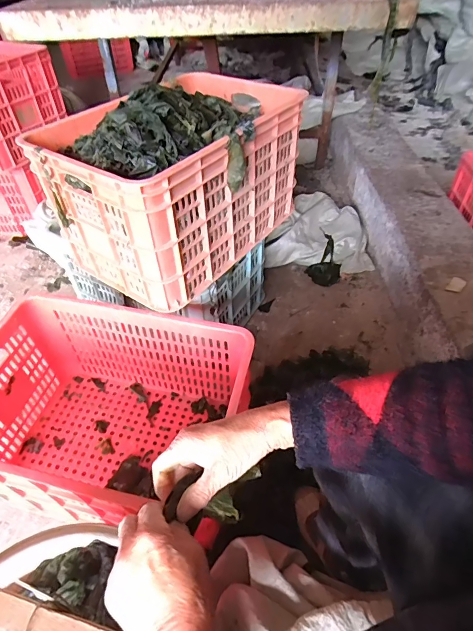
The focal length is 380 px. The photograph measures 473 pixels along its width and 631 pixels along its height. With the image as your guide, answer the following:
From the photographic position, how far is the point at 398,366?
0.97 meters

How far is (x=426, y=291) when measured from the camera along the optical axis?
2.998 feet

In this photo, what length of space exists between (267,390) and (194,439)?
0.54 metres

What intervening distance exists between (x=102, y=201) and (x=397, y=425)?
1.847 feet

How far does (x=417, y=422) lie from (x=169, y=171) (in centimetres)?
49.0

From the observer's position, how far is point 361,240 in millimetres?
1257

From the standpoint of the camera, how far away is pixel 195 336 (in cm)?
78.3

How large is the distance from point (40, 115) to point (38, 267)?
1.618 ft

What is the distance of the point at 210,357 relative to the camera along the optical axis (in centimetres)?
82.1

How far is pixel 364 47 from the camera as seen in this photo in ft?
7.71

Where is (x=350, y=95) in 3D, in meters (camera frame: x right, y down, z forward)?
(0.492, -0.950, 1.639)

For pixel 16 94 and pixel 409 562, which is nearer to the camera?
pixel 409 562

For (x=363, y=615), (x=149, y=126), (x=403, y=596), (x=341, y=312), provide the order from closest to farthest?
(x=403, y=596), (x=363, y=615), (x=149, y=126), (x=341, y=312)

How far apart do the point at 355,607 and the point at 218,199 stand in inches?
27.28

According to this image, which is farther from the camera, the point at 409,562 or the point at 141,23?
the point at 141,23

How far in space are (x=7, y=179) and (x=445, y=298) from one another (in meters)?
1.36

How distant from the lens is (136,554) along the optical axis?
0.970 feet

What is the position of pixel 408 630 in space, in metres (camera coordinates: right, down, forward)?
(0.159, 0.292, 0.353)

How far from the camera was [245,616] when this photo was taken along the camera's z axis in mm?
544

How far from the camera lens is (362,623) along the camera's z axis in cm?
50.1

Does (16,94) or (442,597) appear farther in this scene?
(16,94)

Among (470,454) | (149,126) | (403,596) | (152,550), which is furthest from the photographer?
(149,126)

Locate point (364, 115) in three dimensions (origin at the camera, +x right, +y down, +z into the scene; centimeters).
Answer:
(52.3, -81.8, 155.3)
